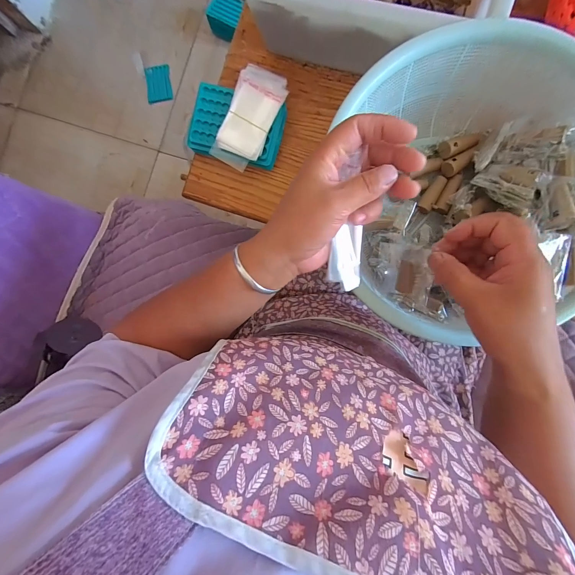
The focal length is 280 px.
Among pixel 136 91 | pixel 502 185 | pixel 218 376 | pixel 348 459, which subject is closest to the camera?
pixel 348 459

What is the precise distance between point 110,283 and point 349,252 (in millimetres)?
495

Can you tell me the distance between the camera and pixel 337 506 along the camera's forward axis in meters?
0.153

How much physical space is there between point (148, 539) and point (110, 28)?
1.468 meters

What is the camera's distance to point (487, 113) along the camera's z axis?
14.41 inches

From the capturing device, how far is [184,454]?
15.6cm

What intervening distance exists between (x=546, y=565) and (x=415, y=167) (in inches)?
9.87

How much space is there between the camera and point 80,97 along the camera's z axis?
1018mm

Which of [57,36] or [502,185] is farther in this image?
[57,36]

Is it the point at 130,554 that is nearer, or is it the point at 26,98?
the point at 130,554

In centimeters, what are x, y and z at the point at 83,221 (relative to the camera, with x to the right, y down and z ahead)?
(-39.1, -12.6, 54.3)

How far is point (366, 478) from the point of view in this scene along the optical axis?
0.168 m

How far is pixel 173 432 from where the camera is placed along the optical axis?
16.2 centimetres

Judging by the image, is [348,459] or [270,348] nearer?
[348,459]

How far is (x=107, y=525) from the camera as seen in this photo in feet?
0.409

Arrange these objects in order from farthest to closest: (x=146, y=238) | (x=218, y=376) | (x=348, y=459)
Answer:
(x=146, y=238)
(x=218, y=376)
(x=348, y=459)

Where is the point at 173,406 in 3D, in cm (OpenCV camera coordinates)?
(-6.8, 7.2, 17.1)

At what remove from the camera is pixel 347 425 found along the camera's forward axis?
18.5cm

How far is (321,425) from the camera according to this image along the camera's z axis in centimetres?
18.2

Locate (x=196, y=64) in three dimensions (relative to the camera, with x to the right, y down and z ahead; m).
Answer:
(-0.318, -0.781, 0.993)

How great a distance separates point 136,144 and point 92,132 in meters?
0.171

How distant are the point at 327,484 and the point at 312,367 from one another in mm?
76

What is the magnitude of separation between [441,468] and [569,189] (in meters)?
0.333
